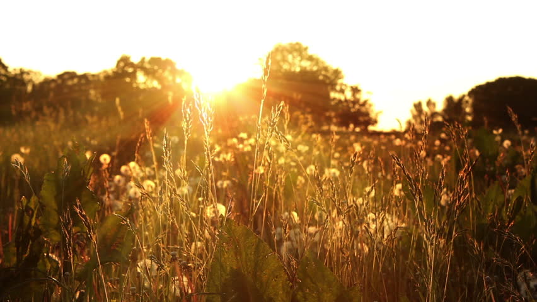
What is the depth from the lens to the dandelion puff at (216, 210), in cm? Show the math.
Edges: (205, 210), (226, 210)
Physical span across the view ≈ 10.0 cm
Apparent span = 226 - 205 = 21 px
Focal length ≈ 470 px
Depth = focal length · physical span / apparent span = 470 · 10.0 / 21 = 223.8 cm
